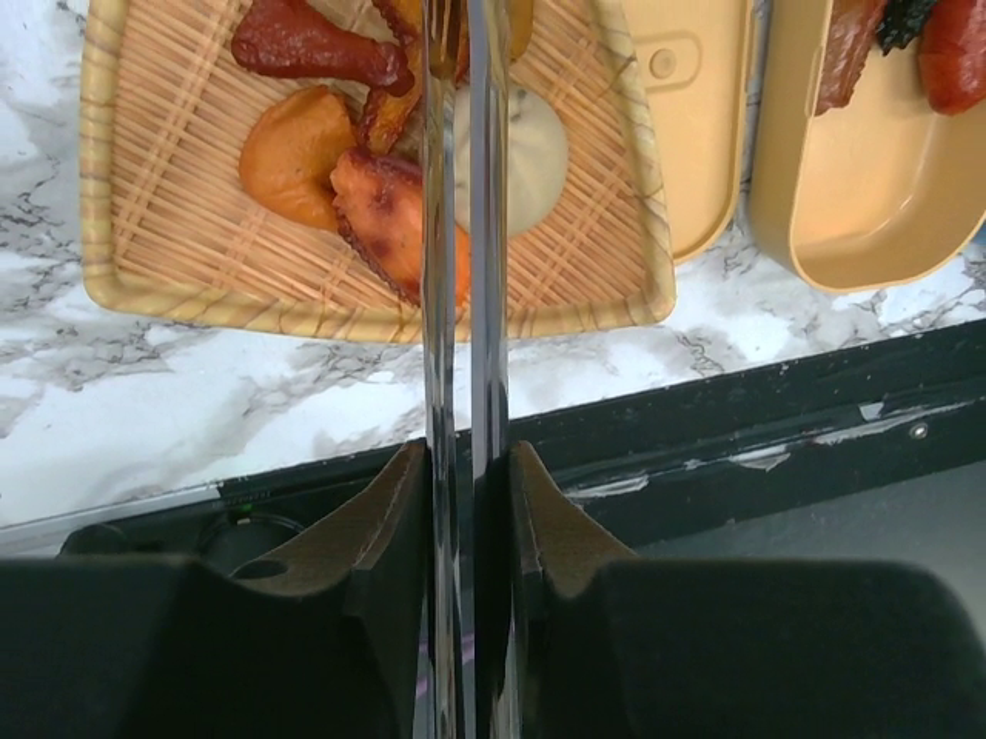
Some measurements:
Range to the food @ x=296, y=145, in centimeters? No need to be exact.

23

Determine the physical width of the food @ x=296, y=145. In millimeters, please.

34

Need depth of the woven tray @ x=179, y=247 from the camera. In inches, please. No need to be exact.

9

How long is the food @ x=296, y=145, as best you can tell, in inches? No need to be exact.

2

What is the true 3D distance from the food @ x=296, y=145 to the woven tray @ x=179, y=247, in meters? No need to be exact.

0.06

